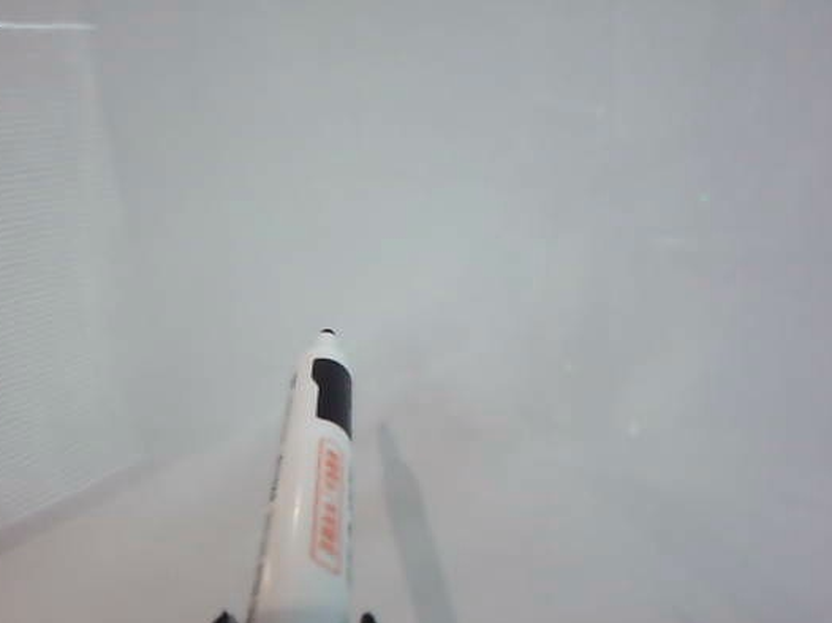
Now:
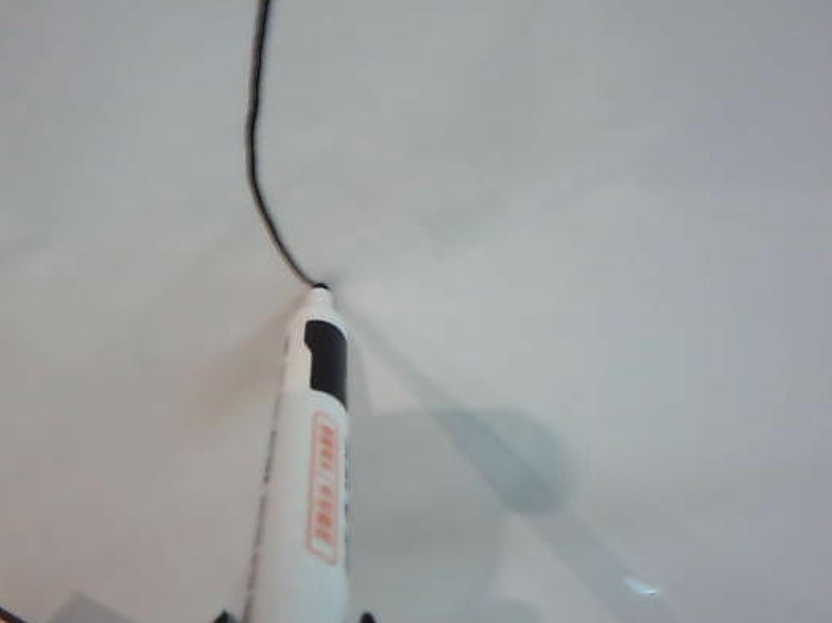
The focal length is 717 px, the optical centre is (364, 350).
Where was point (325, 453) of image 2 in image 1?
moved
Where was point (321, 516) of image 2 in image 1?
moved
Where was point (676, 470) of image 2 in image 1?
out of view
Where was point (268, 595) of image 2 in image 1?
moved
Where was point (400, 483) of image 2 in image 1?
out of view
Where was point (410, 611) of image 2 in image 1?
out of view
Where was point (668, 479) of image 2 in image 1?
out of view
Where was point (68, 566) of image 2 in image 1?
out of view
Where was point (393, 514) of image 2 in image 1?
out of view
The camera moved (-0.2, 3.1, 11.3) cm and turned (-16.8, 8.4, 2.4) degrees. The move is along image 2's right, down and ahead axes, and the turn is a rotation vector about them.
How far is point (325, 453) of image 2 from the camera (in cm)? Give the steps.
Same point in image 1: it moved, so can't triangulate
Depth ≈ 13.2 cm
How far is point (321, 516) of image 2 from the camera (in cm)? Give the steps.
Same point in image 1: it moved, so can't triangulate
Depth ≈ 11.6 cm
